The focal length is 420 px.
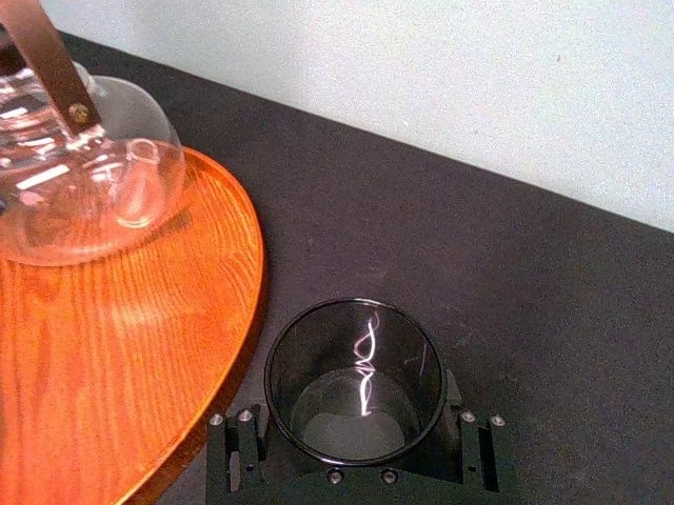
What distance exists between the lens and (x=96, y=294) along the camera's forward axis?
25.9cm

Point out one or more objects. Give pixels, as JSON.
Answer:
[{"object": "glass", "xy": [355, 380]}]

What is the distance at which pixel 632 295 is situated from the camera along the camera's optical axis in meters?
0.245

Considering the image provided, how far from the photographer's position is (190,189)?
32.5cm

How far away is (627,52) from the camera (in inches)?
9.31

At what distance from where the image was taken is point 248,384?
217 mm

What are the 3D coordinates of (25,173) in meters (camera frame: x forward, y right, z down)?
(0.229, -0.175, -0.048)

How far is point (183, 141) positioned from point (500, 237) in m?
0.288

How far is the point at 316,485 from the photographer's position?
0.395 ft

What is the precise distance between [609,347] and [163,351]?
243 millimetres

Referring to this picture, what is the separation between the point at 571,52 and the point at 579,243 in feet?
0.395

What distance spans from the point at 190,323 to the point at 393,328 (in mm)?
125

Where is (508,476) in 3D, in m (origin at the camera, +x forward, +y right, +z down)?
(0.135, 0.056, 0.072)

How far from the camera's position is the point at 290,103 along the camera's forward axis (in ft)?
1.373

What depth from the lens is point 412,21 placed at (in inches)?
11.63

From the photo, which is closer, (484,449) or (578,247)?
(484,449)

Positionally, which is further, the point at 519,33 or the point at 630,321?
the point at 519,33

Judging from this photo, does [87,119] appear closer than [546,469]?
No
